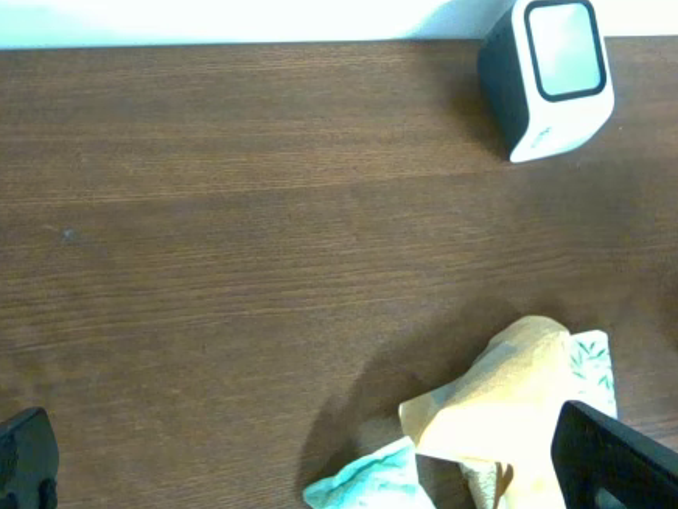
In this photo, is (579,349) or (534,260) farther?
(534,260)

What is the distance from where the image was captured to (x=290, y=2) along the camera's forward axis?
428mm

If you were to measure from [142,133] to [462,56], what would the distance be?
31.9 centimetres

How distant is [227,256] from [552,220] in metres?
0.296

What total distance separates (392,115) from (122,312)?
290 millimetres

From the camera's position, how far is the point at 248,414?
35.9 centimetres

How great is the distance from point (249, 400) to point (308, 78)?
0.287 meters

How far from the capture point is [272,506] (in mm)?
344

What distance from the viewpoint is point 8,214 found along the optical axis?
1.189 feet

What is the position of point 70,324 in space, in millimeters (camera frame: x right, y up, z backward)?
(-193, -50, -349)

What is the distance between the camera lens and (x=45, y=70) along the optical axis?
40.5cm

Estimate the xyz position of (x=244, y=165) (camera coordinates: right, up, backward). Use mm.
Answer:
(-80, 74, -420)

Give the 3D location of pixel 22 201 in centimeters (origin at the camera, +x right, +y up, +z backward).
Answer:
(-24.1, 4.0, -36.8)

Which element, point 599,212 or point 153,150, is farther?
point 599,212

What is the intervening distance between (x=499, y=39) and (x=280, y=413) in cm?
36.0

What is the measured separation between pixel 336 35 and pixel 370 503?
0.398m

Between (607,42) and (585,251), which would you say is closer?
(585,251)

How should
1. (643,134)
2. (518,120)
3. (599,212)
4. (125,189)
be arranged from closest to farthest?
(125,189)
(518,120)
(599,212)
(643,134)

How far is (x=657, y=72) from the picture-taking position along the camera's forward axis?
569mm

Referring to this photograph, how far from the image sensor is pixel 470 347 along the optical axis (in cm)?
41.5

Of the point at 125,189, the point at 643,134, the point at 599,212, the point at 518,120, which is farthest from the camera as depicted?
the point at 643,134

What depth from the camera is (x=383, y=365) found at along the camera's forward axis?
15.51 inches

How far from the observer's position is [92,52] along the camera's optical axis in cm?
42.0
